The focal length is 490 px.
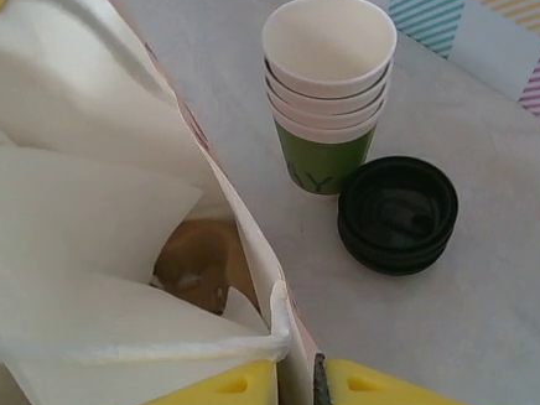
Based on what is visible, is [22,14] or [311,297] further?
[311,297]

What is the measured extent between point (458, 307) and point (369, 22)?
0.224 meters

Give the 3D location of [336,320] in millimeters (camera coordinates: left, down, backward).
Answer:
(-51, 91, -374)

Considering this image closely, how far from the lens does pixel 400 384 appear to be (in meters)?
0.077

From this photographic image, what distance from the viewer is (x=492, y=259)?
0.391 metres

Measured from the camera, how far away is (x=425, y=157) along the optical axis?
0.449 m

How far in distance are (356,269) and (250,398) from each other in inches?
13.03

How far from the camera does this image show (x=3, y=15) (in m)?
0.206

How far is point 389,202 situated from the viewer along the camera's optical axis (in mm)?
388

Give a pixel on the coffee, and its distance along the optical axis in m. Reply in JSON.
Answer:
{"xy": [196, 263], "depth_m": 0.362}

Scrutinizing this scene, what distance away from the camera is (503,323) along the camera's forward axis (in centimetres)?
36.2

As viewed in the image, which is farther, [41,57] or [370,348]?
[370,348]

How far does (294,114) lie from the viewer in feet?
1.086

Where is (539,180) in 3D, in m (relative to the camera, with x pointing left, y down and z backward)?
(-0.243, -0.020, -0.427)

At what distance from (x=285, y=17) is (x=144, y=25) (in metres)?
0.303

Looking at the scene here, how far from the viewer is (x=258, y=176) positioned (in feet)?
1.482

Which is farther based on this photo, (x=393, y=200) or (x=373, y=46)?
(x=393, y=200)

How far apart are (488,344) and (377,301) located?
88 mm
